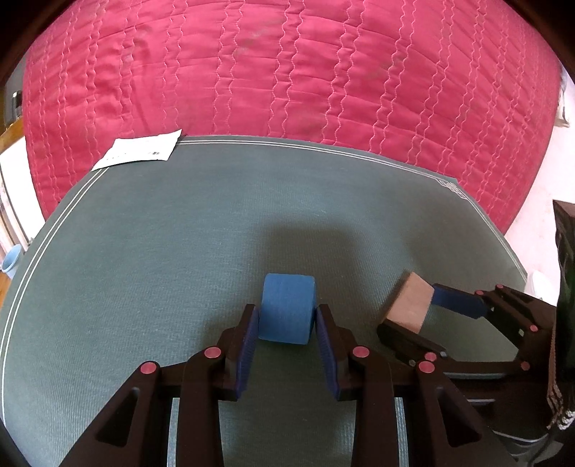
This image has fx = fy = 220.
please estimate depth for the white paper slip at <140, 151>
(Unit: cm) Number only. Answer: 26.6
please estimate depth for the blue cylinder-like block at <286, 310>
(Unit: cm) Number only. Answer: 11.6
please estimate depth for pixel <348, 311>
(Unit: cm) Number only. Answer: 15.0
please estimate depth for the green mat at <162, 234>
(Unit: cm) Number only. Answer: 17.2
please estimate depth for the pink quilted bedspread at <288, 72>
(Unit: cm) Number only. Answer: 28.2
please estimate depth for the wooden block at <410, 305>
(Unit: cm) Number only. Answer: 14.1
